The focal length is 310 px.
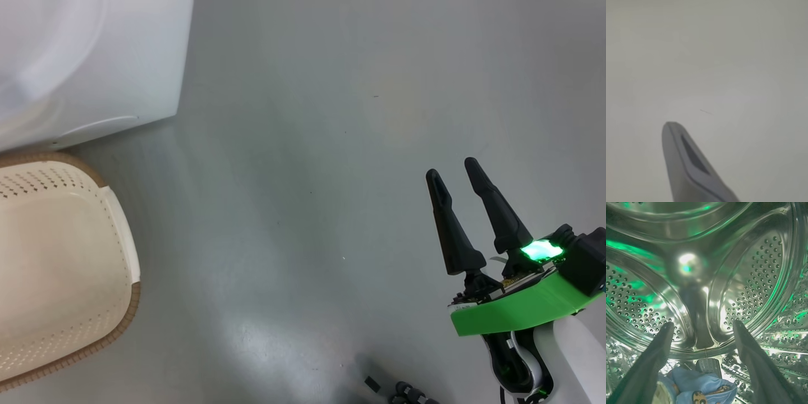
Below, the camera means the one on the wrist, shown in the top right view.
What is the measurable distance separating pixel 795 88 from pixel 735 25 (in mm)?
245

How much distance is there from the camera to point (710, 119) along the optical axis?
0.61m

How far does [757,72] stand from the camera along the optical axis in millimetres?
701

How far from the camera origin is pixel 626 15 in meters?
0.90

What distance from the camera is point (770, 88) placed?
66.7 cm

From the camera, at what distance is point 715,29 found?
0.82 meters

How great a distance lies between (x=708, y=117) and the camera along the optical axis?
61.5 centimetres

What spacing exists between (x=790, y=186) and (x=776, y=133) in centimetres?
9.9

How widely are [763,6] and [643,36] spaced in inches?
11.96

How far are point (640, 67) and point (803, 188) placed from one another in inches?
16.11

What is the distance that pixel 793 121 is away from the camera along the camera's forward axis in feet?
2.00

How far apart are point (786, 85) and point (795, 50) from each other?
11.0cm

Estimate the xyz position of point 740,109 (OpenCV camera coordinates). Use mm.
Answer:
(56, 14, 631)

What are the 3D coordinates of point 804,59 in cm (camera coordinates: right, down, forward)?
(18.1, -8.2, 72.2)

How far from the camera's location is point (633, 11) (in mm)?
911

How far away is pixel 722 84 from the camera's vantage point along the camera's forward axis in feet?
2.23

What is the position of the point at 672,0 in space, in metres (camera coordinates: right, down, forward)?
(-0.100, -0.299, 0.938)

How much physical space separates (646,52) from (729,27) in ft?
0.68
